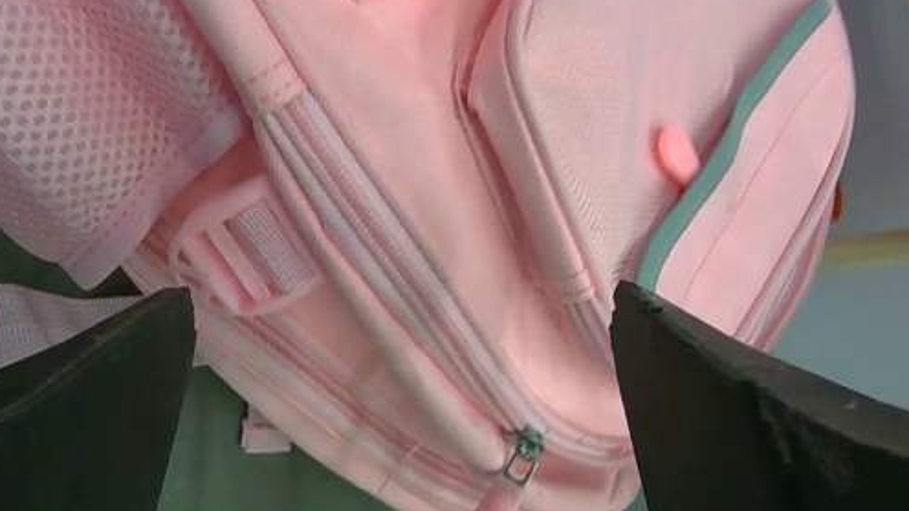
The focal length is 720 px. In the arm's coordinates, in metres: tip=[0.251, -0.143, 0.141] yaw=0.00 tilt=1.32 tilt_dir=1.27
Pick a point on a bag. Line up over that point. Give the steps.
Bag: pixel (404, 138)
Going straight down, the gripper lands at: (236, 327)
Gap right in the picture: about 0.008 m
Gap up in the picture: about 0.041 m
Picture right, in the arm's axes = (cos(yaw), sin(yaw)) = (cos(0.00), sin(0.00)) = (1.000, 0.000)
Picture up, in the arm's axes = (-sin(yaw), cos(yaw)) = (0.000, 1.000)
Move = gap right * picture right + gap up * picture up = 0.008 * (1.000, 0.000) + 0.041 * (0.000, 1.000) = (0.008, 0.041) m
Target = tip + move = (0.251, -0.143) + (0.008, 0.041) = (0.259, -0.102) m
Distance to move = sqrt(0.008^2 + 0.041^2) = 0.042 m
Lined up to begin with (within 0.02 m)? 0.042 >= 0.02, so no
